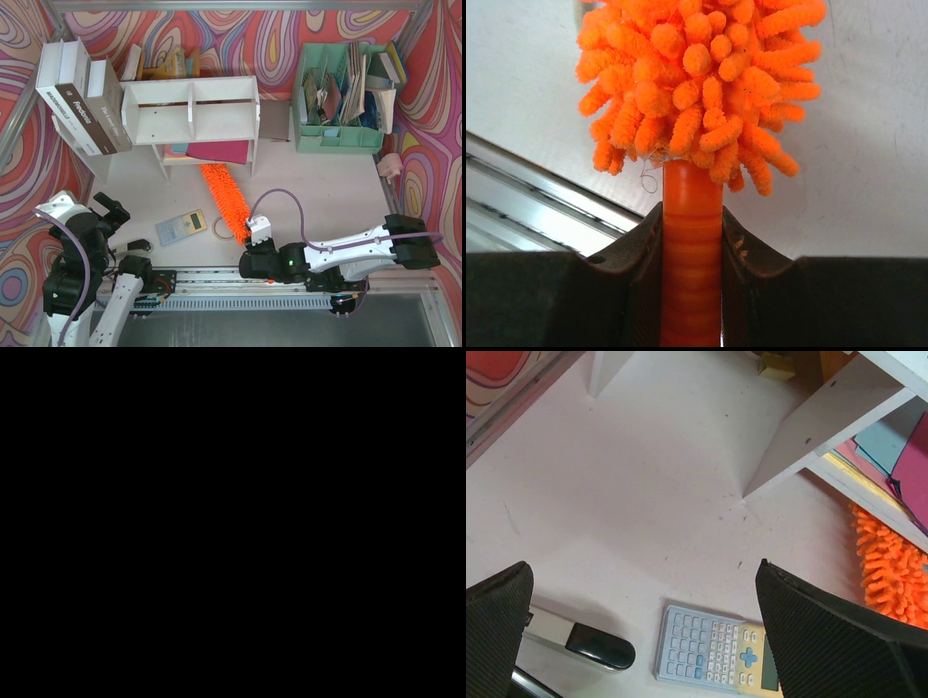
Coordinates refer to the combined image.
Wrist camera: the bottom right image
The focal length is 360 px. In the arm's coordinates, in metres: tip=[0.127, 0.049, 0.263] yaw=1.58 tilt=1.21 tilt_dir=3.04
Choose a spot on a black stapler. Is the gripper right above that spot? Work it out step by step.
Black stapler: pixel (584, 647)
Spot straight below the gripper: (579, 614)
Gap right in the image ≈ 0.001 m
Gap up in the image ≈ -0.032 m
Image right, in the arm's axes = (cos(yaw), sin(yaw)) = (cos(1.58), sin(1.58)) = (-0.009, 1.000)
Image up, in the arm's axes = (-sin(yaw), cos(yaw)) = (-1.000, -0.009)
Move = gap right × image right + gap up × image up = 0.001 × (-0.009, 1.000) + (-0.032) × (-1.000, -0.009) = (0.032, 0.001) m
New position = tip + move = (0.127, 0.049) + (0.032, 0.001) = (0.159, 0.050) m
Length of the move = √(0.032² + 0.001²) = 0.032 m
Lined up (within 0.02 m)? 0.032 ≥ 0.02, so no
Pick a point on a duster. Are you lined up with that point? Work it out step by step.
Duster: pixel (895, 582)
Spot straight below the gripper: (579, 614)
Gap right in the image ≈ 0.345 m
Gap up in the image ≈ 0.034 m
Image right, in the arm's axes = (cos(yaw), sin(yaw)) = (cos(1.58), sin(1.58)) = (-0.009, 1.000)
Image up, in the arm's axes = (-sin(yaw), cos(yaw)) = (-1.000, -0.009)
Move = gap right × image right + gap up × image up = 0.345 × (-0.009, 1.000) + 0.034 × (-1.000, -0.009) = (-0.037, 0.345) m
New position = tip + move = (0.127, 0.049) + (-0.037, 0.345) = (0.090, 0.394) m
Length of the move = √((-0.037)² + 0.345²) = 0.347 m
Lined up (within 0.02 m)? 0.347 ≥ 0.02, so no
